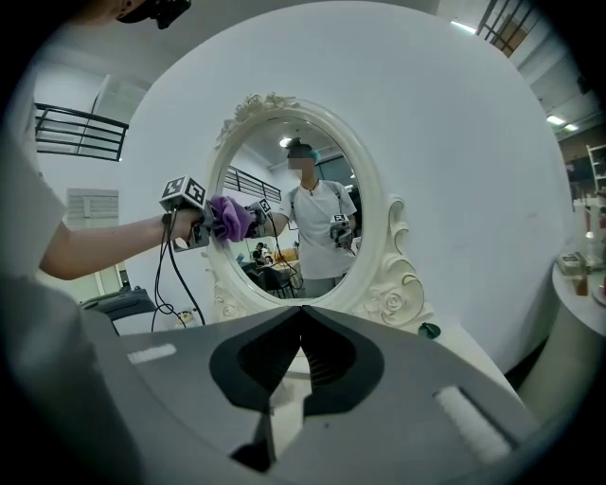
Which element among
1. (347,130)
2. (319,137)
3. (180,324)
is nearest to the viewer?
(347,130)

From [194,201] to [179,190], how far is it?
39 mm

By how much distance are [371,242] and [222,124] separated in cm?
60.9

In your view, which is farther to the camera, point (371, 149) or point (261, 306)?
point (261, 306)

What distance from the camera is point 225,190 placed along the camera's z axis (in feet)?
1.462

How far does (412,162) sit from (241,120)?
19.47 inches

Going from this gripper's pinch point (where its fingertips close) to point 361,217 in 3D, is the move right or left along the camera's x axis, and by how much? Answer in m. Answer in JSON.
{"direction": "right", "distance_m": 0.142}

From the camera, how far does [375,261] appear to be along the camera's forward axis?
0.986 ft

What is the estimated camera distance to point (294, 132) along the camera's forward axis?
36.1cm

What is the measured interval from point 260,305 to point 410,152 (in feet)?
1.911

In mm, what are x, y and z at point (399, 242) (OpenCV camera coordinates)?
(215, 10, 289)

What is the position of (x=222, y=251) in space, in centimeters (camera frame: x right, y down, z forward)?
(-27.1, 4.4, 44.3)

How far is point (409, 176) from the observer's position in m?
0.279

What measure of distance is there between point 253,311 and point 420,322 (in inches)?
18.79

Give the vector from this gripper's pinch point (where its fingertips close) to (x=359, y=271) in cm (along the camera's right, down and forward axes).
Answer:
(13.8, 2.5, 21.5)

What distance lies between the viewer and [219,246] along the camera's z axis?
0.438 m

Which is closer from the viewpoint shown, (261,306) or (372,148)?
(372,148)

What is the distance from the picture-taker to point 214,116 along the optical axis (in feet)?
1.298

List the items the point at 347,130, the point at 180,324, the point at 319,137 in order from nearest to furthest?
the point at 347,130
the point at 319,137
the point at 180,324

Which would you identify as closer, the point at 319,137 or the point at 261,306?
the point at 319,137

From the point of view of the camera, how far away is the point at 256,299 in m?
0.411

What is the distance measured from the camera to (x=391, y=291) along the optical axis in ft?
0.967

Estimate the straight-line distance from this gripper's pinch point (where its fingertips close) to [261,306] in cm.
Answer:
35.2

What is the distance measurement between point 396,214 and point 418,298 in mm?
213

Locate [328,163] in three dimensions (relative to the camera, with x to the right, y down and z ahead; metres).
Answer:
(0.064, -0.199, 0.352)

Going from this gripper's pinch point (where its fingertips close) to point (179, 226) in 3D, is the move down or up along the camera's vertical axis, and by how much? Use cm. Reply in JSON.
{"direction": "up", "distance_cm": 7.8}

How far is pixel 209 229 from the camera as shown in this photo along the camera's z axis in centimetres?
35.3
